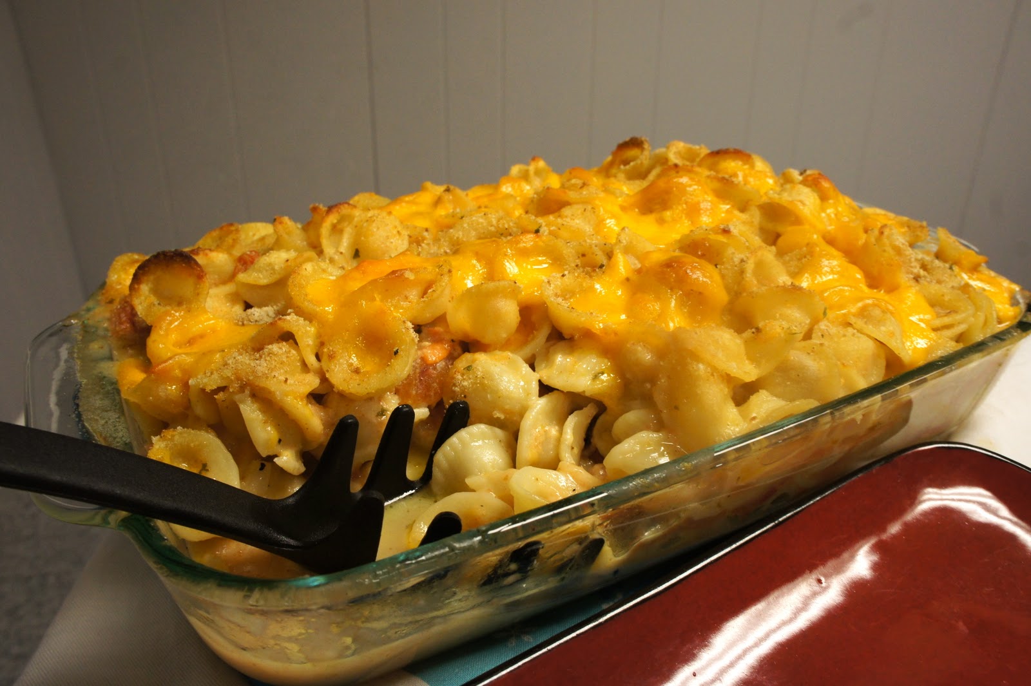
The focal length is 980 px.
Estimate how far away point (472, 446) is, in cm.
30.2
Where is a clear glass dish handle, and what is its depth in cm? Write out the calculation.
Position in the image: (60, 411)
Edges: (48, 328), (78, 522)
Apparent span = √((78 - 48)² + (522 - 328)²) = 196 px
True span ≈ 6.5 cm
Depth = focal length · true span / apparent span = 980 · 6.5 / 196 = 32.5 cm
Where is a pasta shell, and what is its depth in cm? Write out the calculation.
Position in the image: (470, 457)
Edges: (430, 482), (510, 434)
Apparent span = √((510 - 430)² + (482 - 434)²) = 93 px
True span ≈ 2.9 cm
Depth = focal length · true span / apparent span = 980 · 2.9 / 93 = 30.6 cm
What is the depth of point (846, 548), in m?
0.298
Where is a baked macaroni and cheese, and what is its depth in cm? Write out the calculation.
Position in the image: (529, 330)
Edges: (121, 379), (1005, 280)
Apparent span = √((1005 - 121)² + (379 - 280)²) = 890 px
True span ≈ 29.8 cm
Depth = focal length · true span / apparent span = 980 · 29.8 / 890 = 32.8 cm
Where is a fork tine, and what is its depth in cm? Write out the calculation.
Position in the image: (393, 457)
Edges: (386, 500), (403, 405)
Apparent span = √((403 - 386)² + (500 - 405)²) = 97 px
True span ≈ 2.9 cm
Depth = focal length · true span / apparent span = 980 · 2.9 / 97 = 29.3 cm
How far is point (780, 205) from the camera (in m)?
0.398
